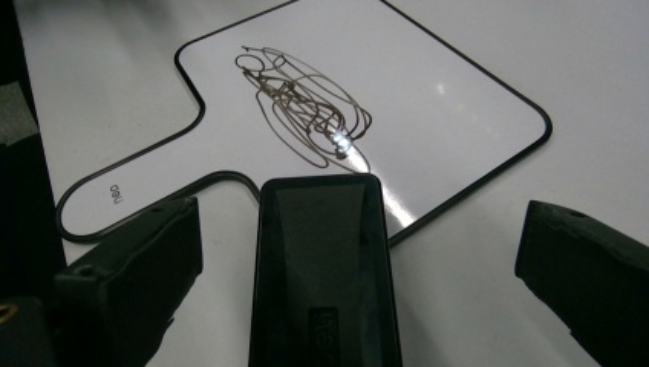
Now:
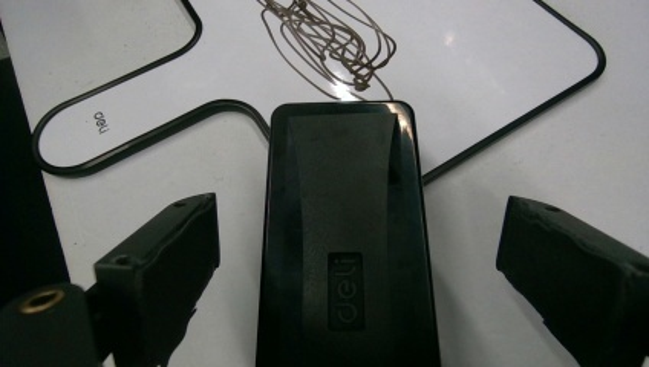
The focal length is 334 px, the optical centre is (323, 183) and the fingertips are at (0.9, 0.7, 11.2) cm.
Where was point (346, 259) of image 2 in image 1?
[323, 313]
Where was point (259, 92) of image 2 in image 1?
[253, 163]
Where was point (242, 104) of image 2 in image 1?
[238, 174]
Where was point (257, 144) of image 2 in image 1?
[251, 209]
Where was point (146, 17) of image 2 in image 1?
[158, 100]
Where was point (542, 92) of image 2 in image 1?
[499, 155]
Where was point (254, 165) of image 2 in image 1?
[248, 229]
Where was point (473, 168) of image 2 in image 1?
[442, 225]
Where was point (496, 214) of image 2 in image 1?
[465, 265]
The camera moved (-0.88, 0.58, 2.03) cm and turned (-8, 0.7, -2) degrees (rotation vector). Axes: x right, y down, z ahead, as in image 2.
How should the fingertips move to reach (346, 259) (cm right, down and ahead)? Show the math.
In image 1: (323, 313)
Lens distortion: small
Corrected for the turn = (323, 313) rotated by (8, -0.7, 2) degrees = (315, 262)
Shift in x = 315 - 346 = -31 px
Pixels from centre = 315 - 323 = -8 px
Depth = (focal length · move right - pixels from centre · move ahead) / shift = (334 · (-0.88) - (-8) · 2.03) / (-31) = (-293.92 - (-16.24)) / (-31) = -277.68 / (-31) = 9.0 cm
Right of the camera = (x - centre x) · depth / focal length = (346 - 323) · 9.0 / 334 = 0.6 cm
Down from the camera = (y - centre y) · depth / focal length = (259 - 183) · 9.0 / 334 = 2.0 cm
Offset = (right, down, depth) - fingertips = (0.6, 2.0, 9.0) - (0.9, 0.7, 11.2) = (-0.3, 1.3, -2.2) cm
Between the fingers? maybe
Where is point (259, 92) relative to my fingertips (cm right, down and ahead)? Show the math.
In image 1: (253, 163)
Lens distortion: small
Corrected for the turn = (253, 163) rotated by (8, -0.7, 2) degrees = (249, 113)
Shift in y = 113 - 92 = 21 px
Pixels from centre = 113 - 183 = -70 px
Depth = (focal length · move down - pixels from centre · move ahead) / shift = (334 · 0.58 - (-70) · 2.03) / 21 = (193.72 - (-142.1)) / 21 = 335.82 / 21 = 16.0 cm
Right of the camera = (x - centre x) · depth / focal length = (259 - 323) · 16.0 / 334 = -3.1 cm
Down from the camera = (y - centre y) · depth / focal length = (92 - 183) · 16.0 / 334 = -4.4 cm
Offset = (right, down, depth) - fingertips = (-3.1, -4.4, 16.0) - (0.9, 0.7, 11.2) = (-4.0, -5.1, 4.8) cm
Between the fingers? no
